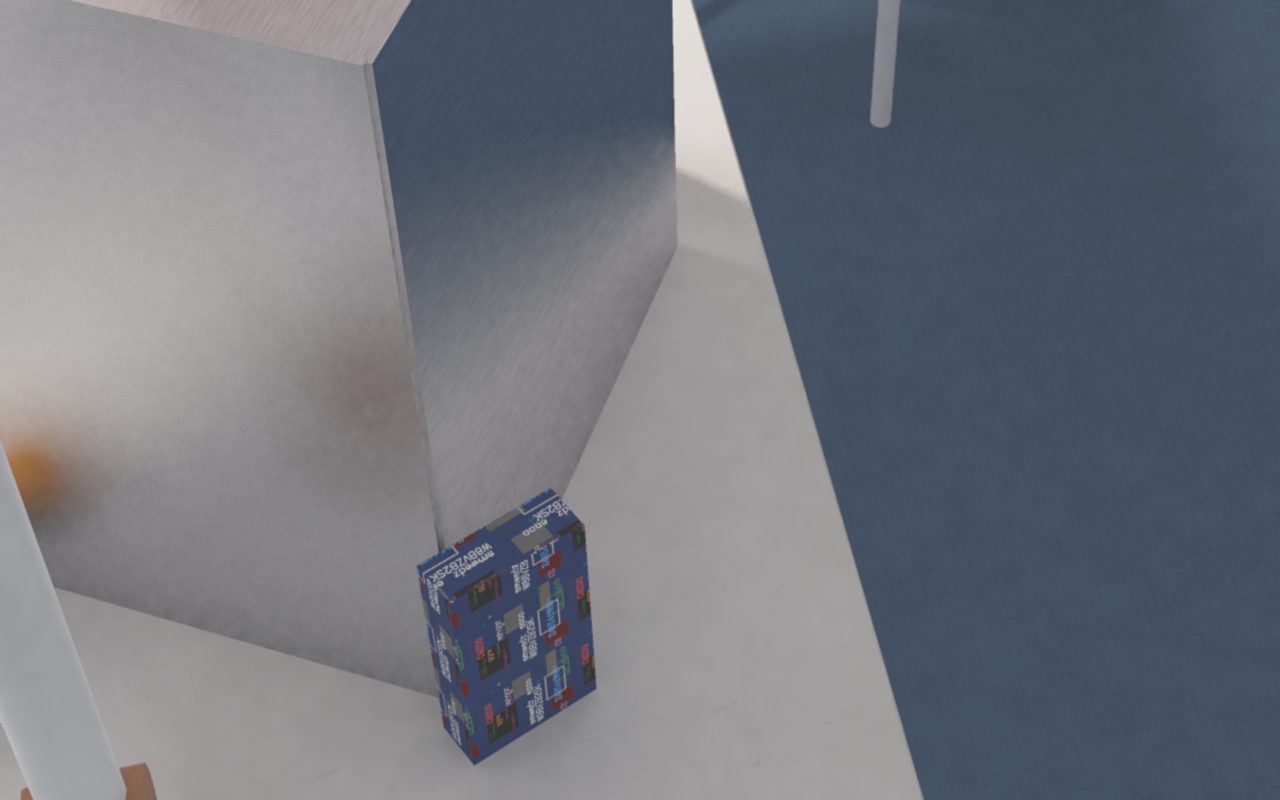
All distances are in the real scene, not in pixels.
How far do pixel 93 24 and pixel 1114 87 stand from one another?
2.341 m

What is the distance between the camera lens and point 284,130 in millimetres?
1181

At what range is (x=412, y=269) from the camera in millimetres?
1252

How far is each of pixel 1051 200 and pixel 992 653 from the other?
29.24 inches

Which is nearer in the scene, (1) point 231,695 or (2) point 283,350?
(2) point 283,350

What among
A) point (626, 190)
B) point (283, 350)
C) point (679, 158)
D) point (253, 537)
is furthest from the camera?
point (679, 158)

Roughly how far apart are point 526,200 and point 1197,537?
5.204 feet

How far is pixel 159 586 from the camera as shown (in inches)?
62.34

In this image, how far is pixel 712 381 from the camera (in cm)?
174.1

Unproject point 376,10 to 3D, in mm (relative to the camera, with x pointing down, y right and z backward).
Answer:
(-192, -130, -1151)

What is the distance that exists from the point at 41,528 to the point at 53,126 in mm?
419

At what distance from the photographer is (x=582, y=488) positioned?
1679mm

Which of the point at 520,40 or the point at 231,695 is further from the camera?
the point at 231,695

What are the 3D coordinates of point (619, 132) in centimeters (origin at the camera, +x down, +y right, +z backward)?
(-18.2, -1.4, -158.5)

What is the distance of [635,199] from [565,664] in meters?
0.351

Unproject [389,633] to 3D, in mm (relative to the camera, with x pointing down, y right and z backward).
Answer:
(153, -164, -1527)

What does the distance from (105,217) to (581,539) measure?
0.352 metres

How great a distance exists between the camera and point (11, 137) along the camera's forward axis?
1.262 metres

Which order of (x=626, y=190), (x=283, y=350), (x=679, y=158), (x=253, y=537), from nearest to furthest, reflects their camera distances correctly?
(x=283, y=350)
(x=253, y=537)
(x=626, y=190)
(x=679, y=158)

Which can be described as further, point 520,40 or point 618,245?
point 618,245

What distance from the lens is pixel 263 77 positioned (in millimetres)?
1156

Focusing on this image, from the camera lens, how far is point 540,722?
1.552 meters

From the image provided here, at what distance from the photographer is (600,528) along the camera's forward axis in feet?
5.434
